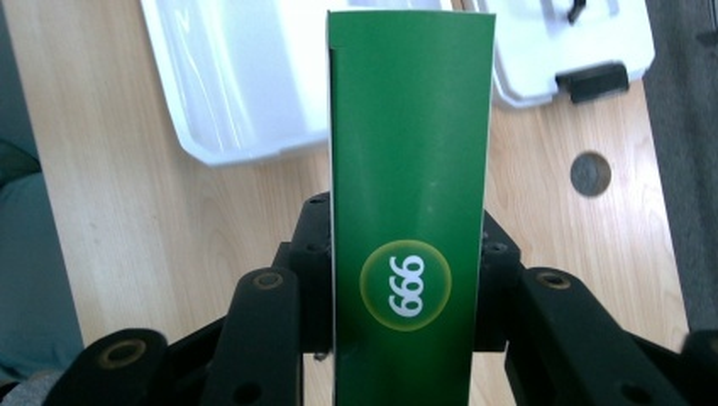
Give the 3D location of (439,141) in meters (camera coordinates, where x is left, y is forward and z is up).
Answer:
(-0.015, 0.067, 0.011)

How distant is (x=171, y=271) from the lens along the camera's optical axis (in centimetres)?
32.5

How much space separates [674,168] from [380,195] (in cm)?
146.7

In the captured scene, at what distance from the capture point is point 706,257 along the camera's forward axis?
116.7 centimetres

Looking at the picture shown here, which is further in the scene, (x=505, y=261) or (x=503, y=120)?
(x=503, y=120)

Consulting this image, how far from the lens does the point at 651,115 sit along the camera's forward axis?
44.73 inches

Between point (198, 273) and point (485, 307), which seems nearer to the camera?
point (485, 307)

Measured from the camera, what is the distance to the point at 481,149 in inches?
2.66

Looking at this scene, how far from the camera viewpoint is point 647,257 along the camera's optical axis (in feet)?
1.320

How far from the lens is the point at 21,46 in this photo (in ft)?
1.004

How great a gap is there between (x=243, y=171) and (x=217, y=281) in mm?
102

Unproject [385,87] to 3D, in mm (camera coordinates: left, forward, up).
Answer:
(-5, 65, 21)

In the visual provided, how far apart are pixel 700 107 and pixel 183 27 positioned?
1.497 meters

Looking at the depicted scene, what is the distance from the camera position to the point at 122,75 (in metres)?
0.318

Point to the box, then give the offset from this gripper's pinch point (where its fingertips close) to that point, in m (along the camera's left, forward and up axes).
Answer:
(410, 195), offset (-0.001, -0.043, 0.008)

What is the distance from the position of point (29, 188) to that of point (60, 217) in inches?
6.30

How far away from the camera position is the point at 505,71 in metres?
0.346

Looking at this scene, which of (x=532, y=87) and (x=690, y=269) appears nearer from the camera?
(x=532, y=87)
